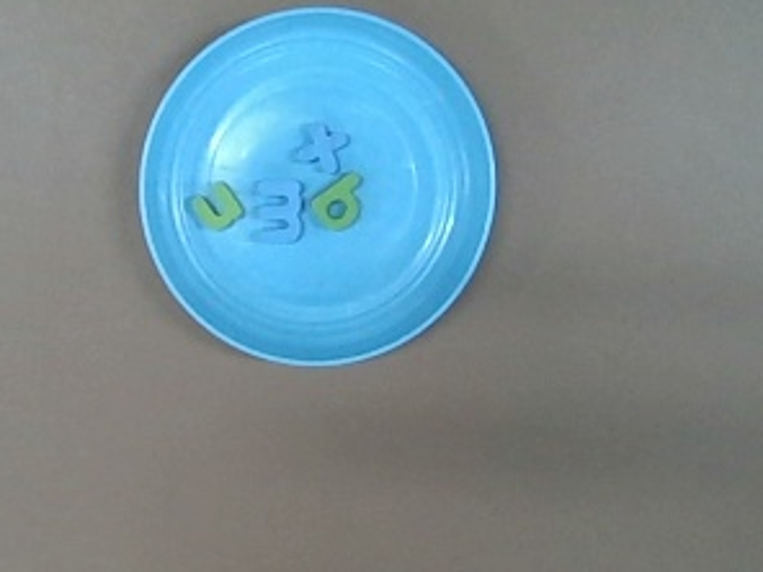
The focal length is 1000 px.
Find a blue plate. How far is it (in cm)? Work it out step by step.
Location: (315, 163)
Endpoints: (192, 313), (445, 59)
Size in pixels = sqrt((445 - 192)^2 + (313 - 59)^2) = 359 px
Physical size: about 20.0 cm
Depth = focal length * physical size / size in pixels = 1000 * 20.0 / 359 = 55.7 cm
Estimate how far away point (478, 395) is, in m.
0.61
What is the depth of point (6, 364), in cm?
60.7
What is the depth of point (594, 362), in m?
0.60
